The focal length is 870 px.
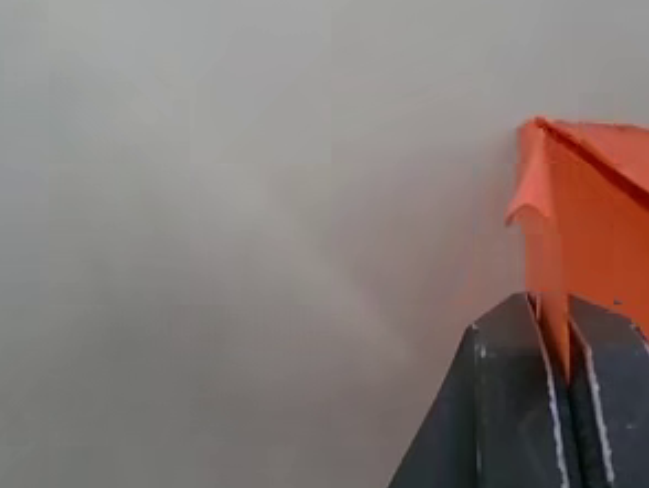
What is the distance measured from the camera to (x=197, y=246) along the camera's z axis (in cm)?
14.2

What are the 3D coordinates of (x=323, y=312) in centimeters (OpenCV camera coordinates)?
(0.0, 1.0, 13.3)

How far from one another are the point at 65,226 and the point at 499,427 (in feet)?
0.32

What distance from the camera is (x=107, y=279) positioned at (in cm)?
13.9

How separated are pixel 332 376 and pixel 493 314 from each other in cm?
4.6

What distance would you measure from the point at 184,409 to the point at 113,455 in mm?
11

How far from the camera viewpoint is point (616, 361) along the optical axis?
0.07 meters

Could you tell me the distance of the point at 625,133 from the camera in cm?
13.9

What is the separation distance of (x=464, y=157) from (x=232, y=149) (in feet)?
0.13

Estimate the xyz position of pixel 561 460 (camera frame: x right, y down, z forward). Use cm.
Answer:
(1.8, 1.6, 6.3)

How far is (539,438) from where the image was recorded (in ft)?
0.21

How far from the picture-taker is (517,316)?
0.08m

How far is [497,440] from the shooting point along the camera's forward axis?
6.5cm

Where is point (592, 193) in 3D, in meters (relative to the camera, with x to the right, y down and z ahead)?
(0.041, -0.008, 0.130)

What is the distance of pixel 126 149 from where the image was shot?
15.4 cm

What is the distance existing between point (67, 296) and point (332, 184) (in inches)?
1.76

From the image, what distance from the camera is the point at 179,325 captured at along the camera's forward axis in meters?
0.13
